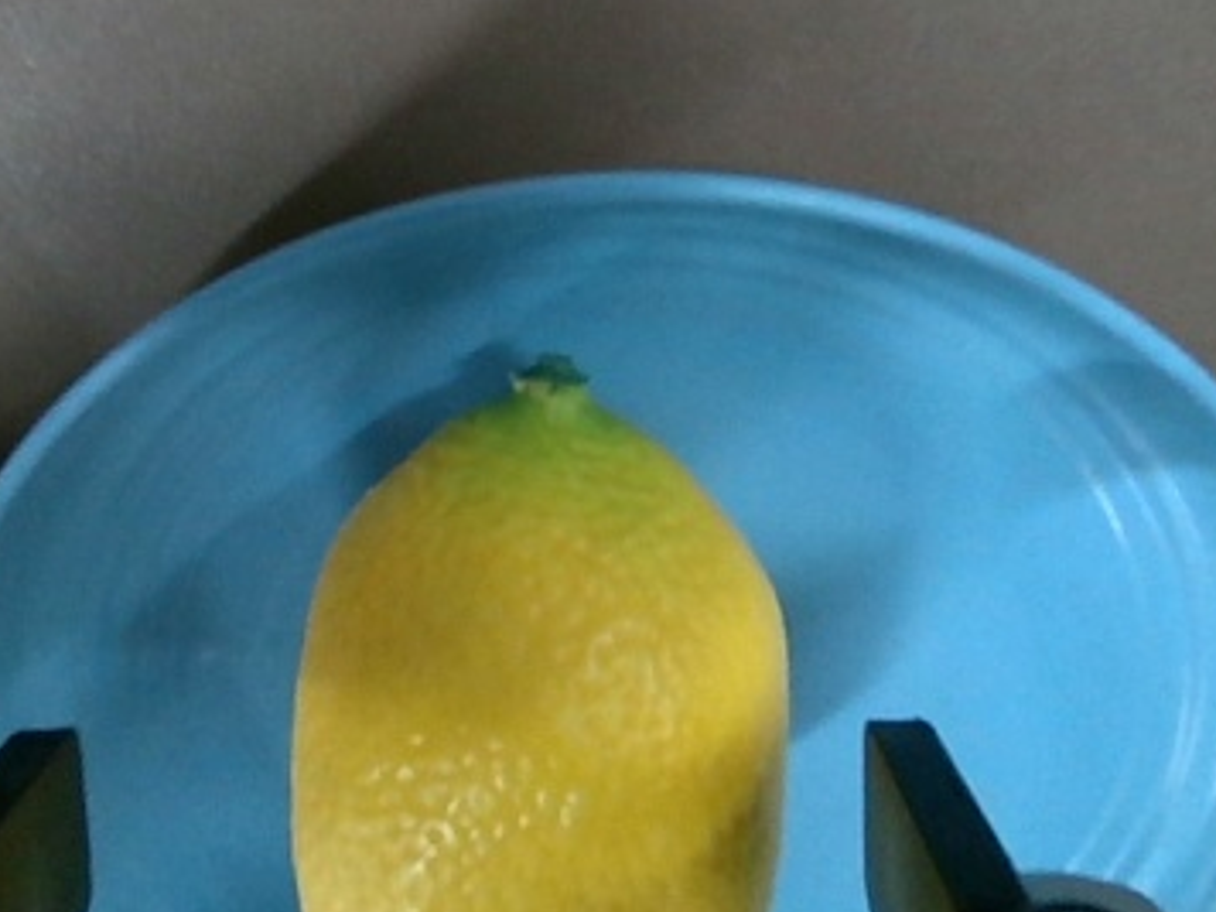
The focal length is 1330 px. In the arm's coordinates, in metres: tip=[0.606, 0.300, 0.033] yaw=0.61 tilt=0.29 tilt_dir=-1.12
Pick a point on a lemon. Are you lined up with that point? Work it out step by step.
Lemon: at (537, 719)
Spot straight below the gripper: (478, 742)
Offset right in the picture ~ 0.009 m
Offset up in the picture ~ 0.021 m
Picture right, in the arm's axes = (cos(yaw), sin(yaw)) = (cos(0.61), sin(0.61)) = (0.820, 0.573)
Picture up, in the arm's axes = (-sin(yaw), cos(yaw)) = (-0.573, 0.820)
Move = offset right * picture right + offset up * picture up = 0.009 * (0.820, 0.573) + 0.021 * (-0.573, 0.820) = (-0.005, 0.022) m
Target = tip + move = (0.606, 0.300) + (-0.005, 0.022) = (0.601, 0.322) m
Length of the move = sqrt((-0.005)**2 + 0.022**2) = 0.023 m
Lined up (within 0.02 m)? 0.023 >= 0.02, so no
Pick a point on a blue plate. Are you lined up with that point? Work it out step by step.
Blue plate: at (1029, 537)
Spot straight below the gripper: (478, 742)
Offset right in the picture ~ 0.076 m
Offset up in the picture ~ 0.009 m
Picture right, in the arm's axes = (cos(yaw), sin(yaw)) = (cos(0.61), sin(0.61)) = (0.820, 0.573)
Picture up, in the arm's axes = (-sin(yaw), cos(yaw)) = (-0.573, 0.820)
Move = offset right * picture right + offset up * picture up = 0.076 * (0.820, 0.573) + 0.009 * (-0.573, 0.820) = (0.057, 0.051) m
Target = tip + move = (0.606, 0.300) + (0.057, 0.051) = (0.663, 0.351) m
Length of the move = sqrt(0.057**2 + 0.051**2) = 0.076 m
Lined up (within 0.02 m)? 0.076 >= 0.02, so no
